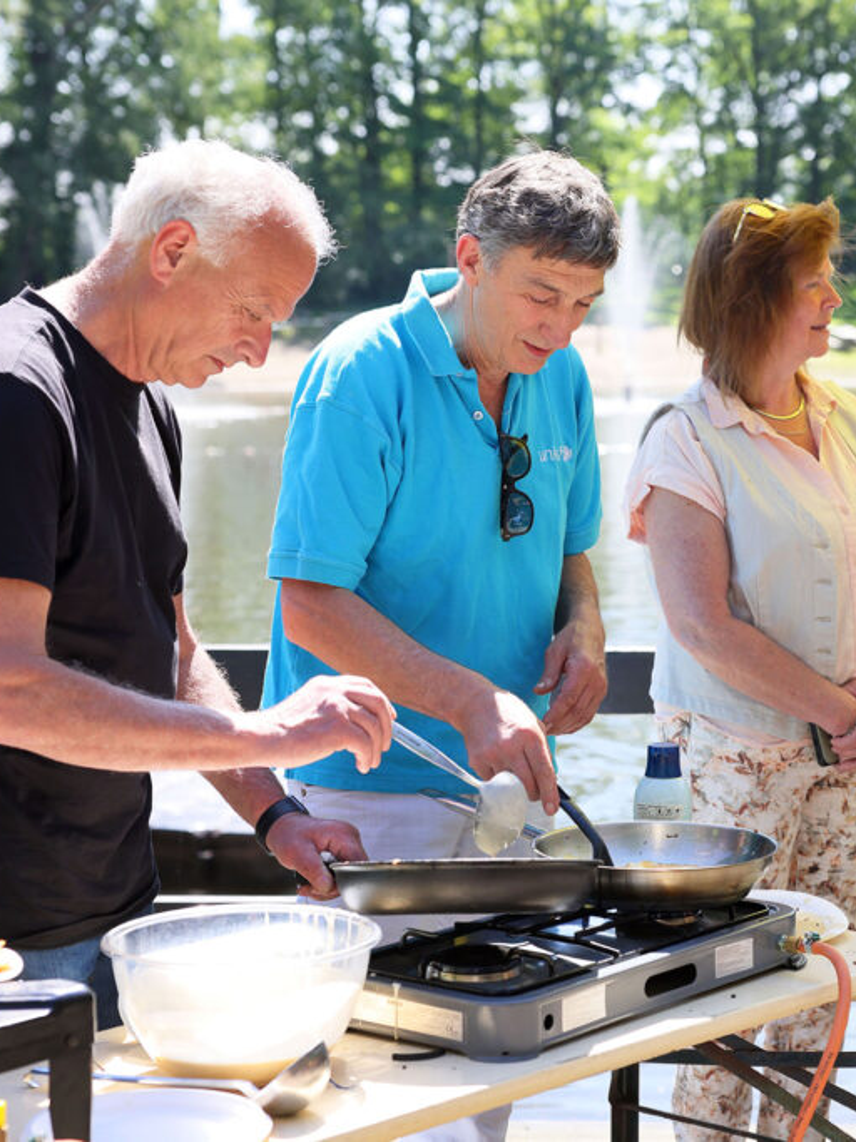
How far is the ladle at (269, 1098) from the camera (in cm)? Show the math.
Opposite edges: (96, 1077), (328, 1049)
Real size: about 17.4 cm
Size in pixels = sqrt((328 - 96)^2 + (1077 - 1049)^2) = 234 px
Focal length: about 1770 px
Distance from the camera = focal length * real size / size in pixels = 1770 * 17.4 / 234 = 131.6 cm
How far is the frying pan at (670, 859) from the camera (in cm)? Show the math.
Opposite edges: (536, 854), (775, 854)
Real size: about 22.9 cm
Size in pixels = 775 - 536 = 239 px
Distance from the camera = focal length * real size / size in pixels = 1770 * 22.9 / 239 = 169.6 cm
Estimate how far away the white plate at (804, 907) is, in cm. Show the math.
Opposite edges: (746, 898), (849, 924)
Real size: about 11.0 cm
Size in pixels = sqrt((849 - 746)^2 + (924 - 898)^2) = 106 px
Distance from the camera = focal length * real size / size in pixels = 1770 * 11.0 / 106 = 183.7 cm
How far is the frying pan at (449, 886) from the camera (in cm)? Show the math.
Opposite edges: (337, 888), (598, 885)
Real size: about 22.2 cm
Size in pixels = sqrt((598 - 337)^2 + (888 - 885)^2) = 261 px
Distance from the camera = focal length * real size / size in pixels = 1770 * 22.2 / 261 = 150.6 cm
